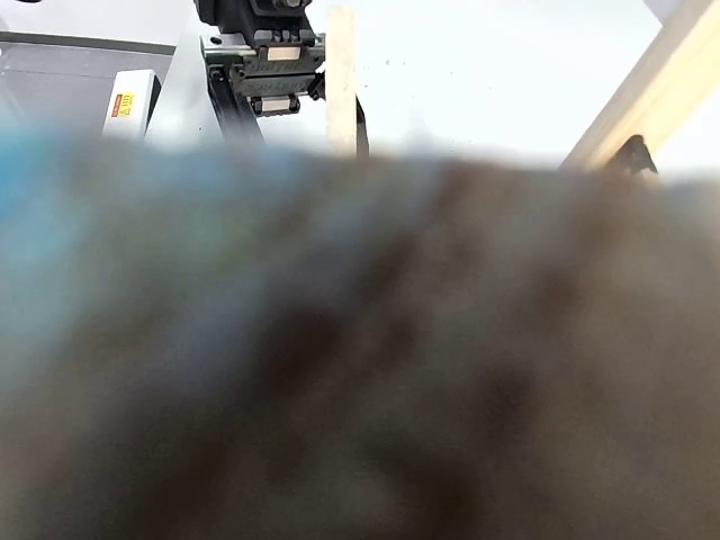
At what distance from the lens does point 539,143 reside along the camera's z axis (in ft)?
1.28

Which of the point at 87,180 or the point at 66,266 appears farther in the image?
the point at 87,180

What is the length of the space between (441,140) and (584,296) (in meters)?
0.34

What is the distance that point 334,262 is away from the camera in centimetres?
8.6

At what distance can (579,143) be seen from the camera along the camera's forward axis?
209 mm

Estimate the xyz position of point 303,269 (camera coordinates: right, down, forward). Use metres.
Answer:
(-0.012, -0.005, 0.084)

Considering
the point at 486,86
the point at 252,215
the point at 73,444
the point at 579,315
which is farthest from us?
the point at 486,86

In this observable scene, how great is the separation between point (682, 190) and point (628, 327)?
0.267 feet

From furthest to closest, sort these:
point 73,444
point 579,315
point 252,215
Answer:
point 252,215 → point 579,315 → point 73,444

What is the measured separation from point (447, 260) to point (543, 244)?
3.0 centimetres

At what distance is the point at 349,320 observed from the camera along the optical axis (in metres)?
0.07

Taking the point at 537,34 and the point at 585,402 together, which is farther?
the point at 537,34

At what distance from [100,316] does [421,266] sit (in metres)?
0.07

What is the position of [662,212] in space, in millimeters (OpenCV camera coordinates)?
(98, -24, 107)

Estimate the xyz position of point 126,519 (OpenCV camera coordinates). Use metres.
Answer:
(-0.031, 0.032, 0.047)

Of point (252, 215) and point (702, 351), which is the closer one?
point (702, 351)

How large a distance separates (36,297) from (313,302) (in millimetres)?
62

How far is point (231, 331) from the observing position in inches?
2.78

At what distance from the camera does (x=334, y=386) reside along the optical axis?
6.3cm

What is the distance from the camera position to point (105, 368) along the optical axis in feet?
0.21

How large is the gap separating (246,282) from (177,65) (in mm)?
427

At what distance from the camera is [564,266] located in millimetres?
89

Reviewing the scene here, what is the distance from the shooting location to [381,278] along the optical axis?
83mm
